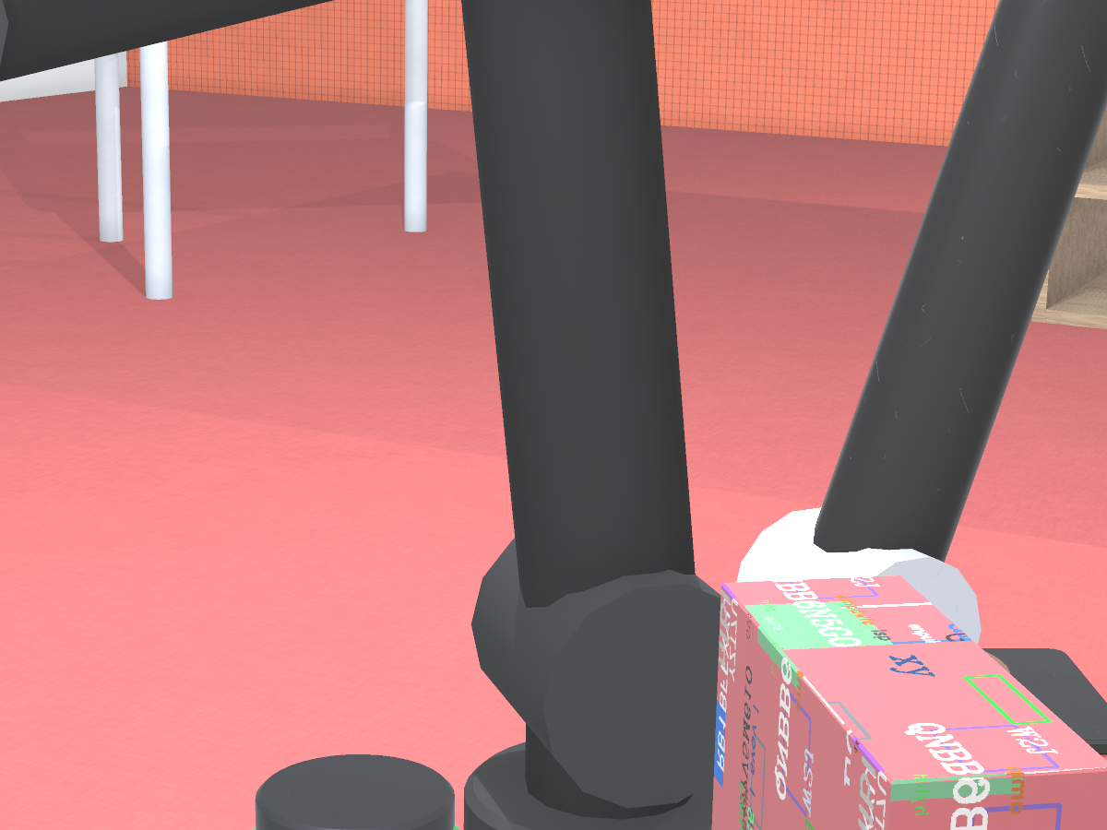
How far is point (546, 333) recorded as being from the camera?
0.933m

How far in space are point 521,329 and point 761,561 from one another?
16.7 centimetres

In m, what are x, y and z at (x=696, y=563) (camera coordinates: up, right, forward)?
(-0.098, 0.095, 1.472)

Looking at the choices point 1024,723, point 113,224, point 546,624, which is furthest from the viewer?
point 113,224

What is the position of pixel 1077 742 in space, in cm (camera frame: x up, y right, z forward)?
(-8.5, 13.6, 57.8)

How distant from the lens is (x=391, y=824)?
0.808 meters

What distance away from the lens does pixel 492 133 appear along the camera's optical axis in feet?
3.028

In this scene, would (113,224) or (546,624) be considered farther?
(113,224)

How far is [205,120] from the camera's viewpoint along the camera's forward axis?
3.988 metres

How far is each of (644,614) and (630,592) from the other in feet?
0.040

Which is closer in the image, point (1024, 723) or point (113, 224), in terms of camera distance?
point (1024, 723)

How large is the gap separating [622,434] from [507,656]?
12.1 cm

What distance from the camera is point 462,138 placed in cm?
378.9

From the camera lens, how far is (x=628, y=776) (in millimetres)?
964

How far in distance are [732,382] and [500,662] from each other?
102.7cm

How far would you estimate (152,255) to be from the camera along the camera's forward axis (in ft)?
7.620

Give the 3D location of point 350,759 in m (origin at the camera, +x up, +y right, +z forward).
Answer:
(-0.134, -0.079, 0.865)

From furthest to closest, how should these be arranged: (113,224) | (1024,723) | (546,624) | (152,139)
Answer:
(113,224) → (152,139) → (546,624) → (1024,723)

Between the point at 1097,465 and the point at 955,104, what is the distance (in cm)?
215.2

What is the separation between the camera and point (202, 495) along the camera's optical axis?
1.609m

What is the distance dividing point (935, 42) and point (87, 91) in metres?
1.712

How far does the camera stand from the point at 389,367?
2036 millimetres
